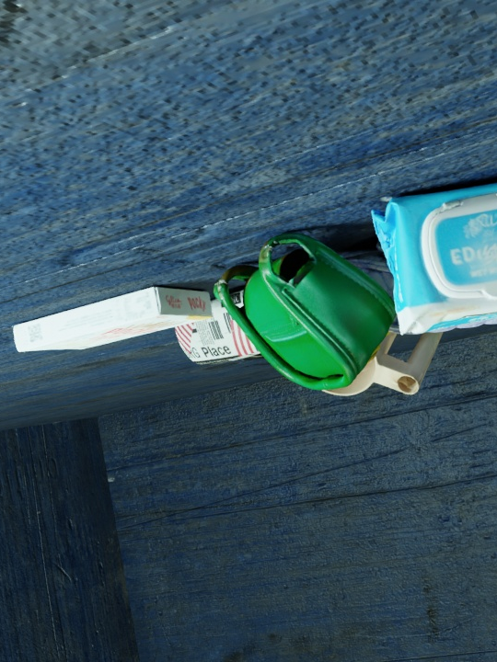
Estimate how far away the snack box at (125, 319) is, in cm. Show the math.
Opposite edges: (15, 344), (210, 296)
Actual size ≈ 18.2 cm
Size in the image = √((210 − 15)² + (344 − 296)²) = 201 px
Focal length ≈ 840 px
Distance from the camera = focal length × actual size / size in the image = 840 × 18.2 / 201 = 76.1 cm
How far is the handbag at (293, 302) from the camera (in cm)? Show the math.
Opposite edges: (229, 269), (358, 374)
Actual size ≈ 12.8 cm
Size in the image = √((358 − 229)² + (374 − 269)²) = 166 px
Distance from the camera = focal length × actual size / size in the image = 840 × 12.8 / 166 = 64.8 cm
